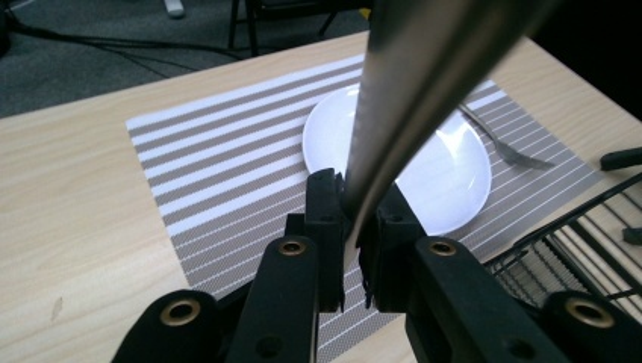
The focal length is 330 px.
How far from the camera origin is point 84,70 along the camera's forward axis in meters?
1.269

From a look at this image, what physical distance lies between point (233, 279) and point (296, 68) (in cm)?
27.7

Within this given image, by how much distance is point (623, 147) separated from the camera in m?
0.415

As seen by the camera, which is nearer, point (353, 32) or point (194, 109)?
point (194, 109)

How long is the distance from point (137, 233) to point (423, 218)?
25.9cm

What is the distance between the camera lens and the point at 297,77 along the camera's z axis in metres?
0.416

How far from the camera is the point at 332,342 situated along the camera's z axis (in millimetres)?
254

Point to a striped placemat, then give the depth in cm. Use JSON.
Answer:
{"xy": [229, 168], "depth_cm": 33.0}

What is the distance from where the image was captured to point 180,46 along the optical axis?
1405mm

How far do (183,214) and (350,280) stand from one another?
160 mm

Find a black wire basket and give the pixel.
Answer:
[583,244]

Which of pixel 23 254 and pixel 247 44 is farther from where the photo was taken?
pixel 247 44

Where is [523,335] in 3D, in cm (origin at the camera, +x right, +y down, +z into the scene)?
(3.1, 2.4, 5.0)

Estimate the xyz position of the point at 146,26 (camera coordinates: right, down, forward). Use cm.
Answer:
(-78.0, -69.4, 145.4)

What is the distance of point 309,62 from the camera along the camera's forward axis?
43.5cm

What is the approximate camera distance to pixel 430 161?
35.8 centimetres

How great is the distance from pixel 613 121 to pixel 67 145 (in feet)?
2.164

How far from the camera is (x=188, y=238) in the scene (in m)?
0.286

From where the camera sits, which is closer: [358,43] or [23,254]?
[23,254]

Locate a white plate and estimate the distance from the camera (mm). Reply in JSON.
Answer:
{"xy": [456, 173], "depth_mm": 351}

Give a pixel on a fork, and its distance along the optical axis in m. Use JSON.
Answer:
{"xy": [504, 144], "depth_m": 0.388}

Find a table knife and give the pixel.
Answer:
(424, 77)
